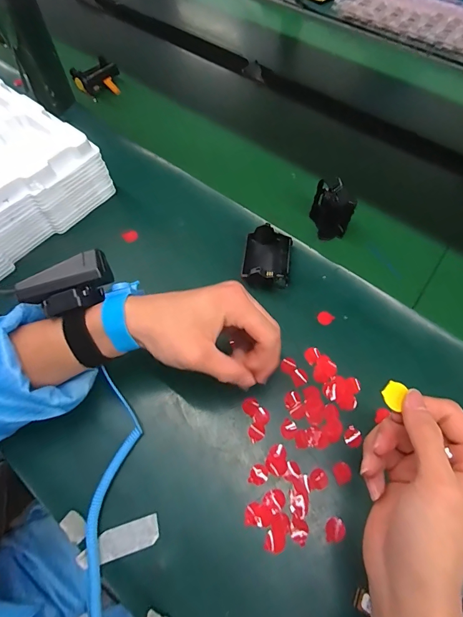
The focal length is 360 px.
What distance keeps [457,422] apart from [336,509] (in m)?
0.139

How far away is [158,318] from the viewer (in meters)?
0.298

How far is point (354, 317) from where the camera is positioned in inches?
15.94

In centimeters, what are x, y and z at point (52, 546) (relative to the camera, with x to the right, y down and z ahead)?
(-20.8, 27.7, 50.3)

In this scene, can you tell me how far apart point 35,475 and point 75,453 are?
0.107ft

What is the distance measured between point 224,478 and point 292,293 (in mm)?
193

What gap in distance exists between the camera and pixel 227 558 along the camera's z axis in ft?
1.064

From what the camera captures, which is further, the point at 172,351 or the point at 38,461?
the point at 38,461

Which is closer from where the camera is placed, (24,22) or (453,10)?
(24,22)

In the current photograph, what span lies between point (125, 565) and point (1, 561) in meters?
0.258

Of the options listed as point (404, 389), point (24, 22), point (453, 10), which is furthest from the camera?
point (453, 10)

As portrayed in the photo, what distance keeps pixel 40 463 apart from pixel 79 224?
0.899ft

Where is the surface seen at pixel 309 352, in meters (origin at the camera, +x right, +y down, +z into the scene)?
(0.086, 0.044, 0.390)

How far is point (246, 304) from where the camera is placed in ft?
0.944

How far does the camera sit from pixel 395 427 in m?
0.267

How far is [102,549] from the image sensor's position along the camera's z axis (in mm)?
331

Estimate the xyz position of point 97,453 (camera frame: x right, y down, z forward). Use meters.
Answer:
(-0.120, 0.128, 0.371)

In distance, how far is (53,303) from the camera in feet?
1.018

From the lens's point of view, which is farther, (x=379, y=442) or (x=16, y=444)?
(x=16, y=444)

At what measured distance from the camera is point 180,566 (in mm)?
324

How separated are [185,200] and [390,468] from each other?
14.80 inches

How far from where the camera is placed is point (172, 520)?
33.8 centimetres

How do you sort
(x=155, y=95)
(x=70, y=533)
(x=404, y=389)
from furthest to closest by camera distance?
(x=155, y=95) → (x=70, y=533) → (x=404, y=389)
